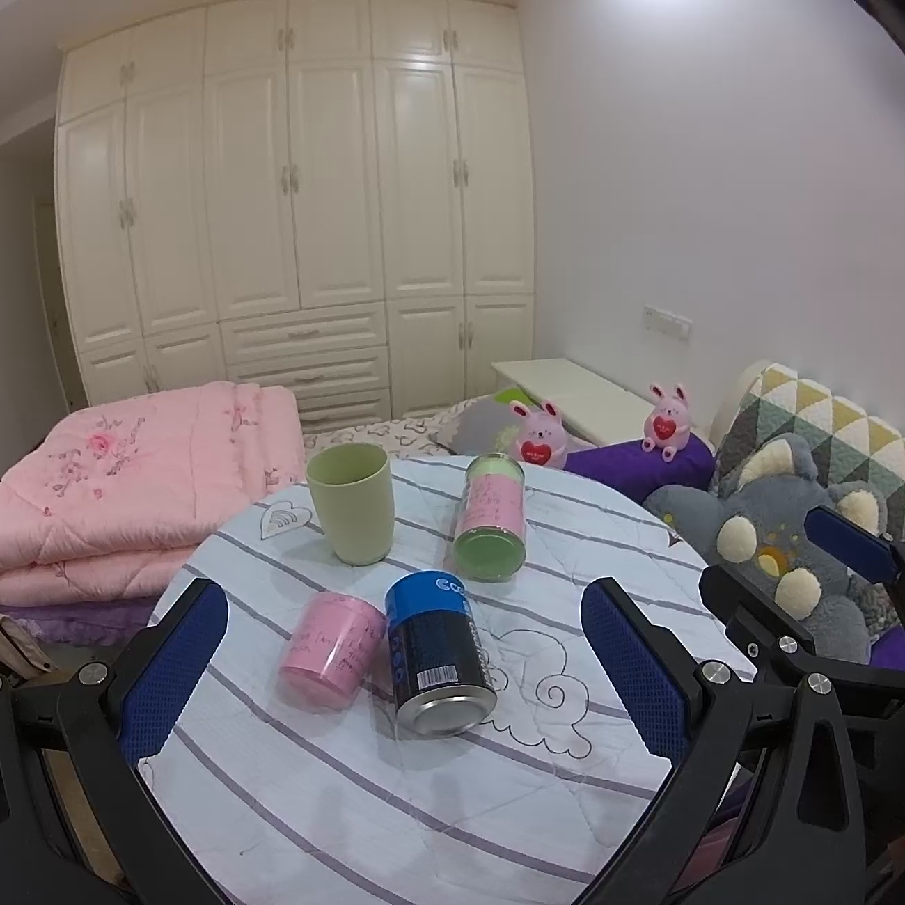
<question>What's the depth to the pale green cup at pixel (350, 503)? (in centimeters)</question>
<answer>36.3 cm.</answer>
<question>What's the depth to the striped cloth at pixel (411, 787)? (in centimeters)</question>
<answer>21.0 cm.</answer>
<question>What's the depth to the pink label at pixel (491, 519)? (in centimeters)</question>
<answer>36.1 cm.</answer>
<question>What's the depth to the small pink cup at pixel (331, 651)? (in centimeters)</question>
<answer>25.8 cm.</answer>
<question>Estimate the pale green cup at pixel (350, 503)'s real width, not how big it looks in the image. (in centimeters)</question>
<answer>7.1 cm.</answer>
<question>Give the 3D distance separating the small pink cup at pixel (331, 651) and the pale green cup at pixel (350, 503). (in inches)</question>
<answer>5.4 in.</answer>
